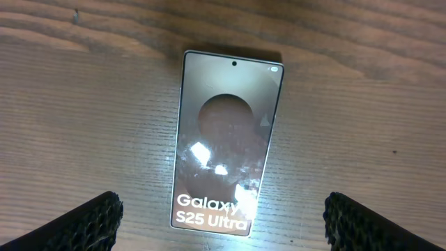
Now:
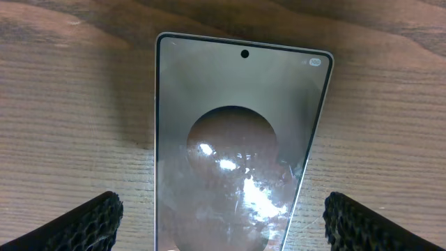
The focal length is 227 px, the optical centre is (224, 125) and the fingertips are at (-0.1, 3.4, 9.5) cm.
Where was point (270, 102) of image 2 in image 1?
[249, 92]
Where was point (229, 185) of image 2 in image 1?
[224, 146]
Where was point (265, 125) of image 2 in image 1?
[246, 106]
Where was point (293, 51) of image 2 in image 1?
[261, 62]
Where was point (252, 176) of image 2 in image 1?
[238, 140]
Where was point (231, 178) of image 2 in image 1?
[225, 141]
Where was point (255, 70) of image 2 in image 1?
[240, 73]
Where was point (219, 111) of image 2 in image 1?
[218, 97]
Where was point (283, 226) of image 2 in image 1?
[259, 176]
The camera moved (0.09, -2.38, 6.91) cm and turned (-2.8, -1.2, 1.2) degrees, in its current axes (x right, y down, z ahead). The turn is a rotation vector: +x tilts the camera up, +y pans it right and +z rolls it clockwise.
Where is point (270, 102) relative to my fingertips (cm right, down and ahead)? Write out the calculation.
In image 1: (249, 92)
Lens distortion: small
Corrected for the turn = (249, 92) rotated by (2.8, 1.2, -1.2) degrees = (253, 80)
Shift in y = 80 - 102 = -22 px
Pixels from centre = 80 - 125 = -45 px
Depth = (focal length · move down - pixels from centre · move ahead) / shift = (227 · (-2.38) - (-45) · 6.91) / (-22) = (-540.26 - (-310.95)) / (-22) = -229.31 / (-22) = 10.4 cm
Right of the camera = (x - centre x) · depth / focal length = (270 - 224) · 10.4 / 227 = 2.1 cm
Down from the camera = (y - centre y) · depth / focal length = (102 - 125) · 10.4 / 227 = -1.1 cm
Offset = (right, down, depth) - fingertips = (2.1, -1.1, 10.4) - (-0.1, 3.4, 9.5) = (2.2, -4.5, 0.9) cm
Is that point where the fingertips would close? no
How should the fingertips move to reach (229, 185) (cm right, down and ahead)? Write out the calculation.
In image 1: (224, 146)
Lens distortion: small
Corrected for the turn = (224, 146) rotated by (2.8, 1.2, -1.2) degrees = (229, 135)
Shift in y = 135 - 185 = -50 px
Pixels from centre = 135 - 125 = 10 px
Depth = (focal length · move down - pixels from centre · move ahead) / shift = (227 · (-2.38) - 10 · 6.91) / (-50) = (-540.26 - 69.1) / (-50) = -609.36 / (-50) = 12.2 cm
Right of the camera = (x - centre x) · depth / focal length = (229 - 224) · 12.2 / 227 = 0.3 cm
Down from the camera = (y - centre y) · depth / focal length = (185 - 125) · 12.2 / 227 = 3.2 cm
Offset = (right, down, depth) - fingertips = (0.3, 3.2, 12.2) - (-0.1, 3.4, 9.5) = (0.4, -0.2, 2.7) cm
Is that point where the fingertips would close? no
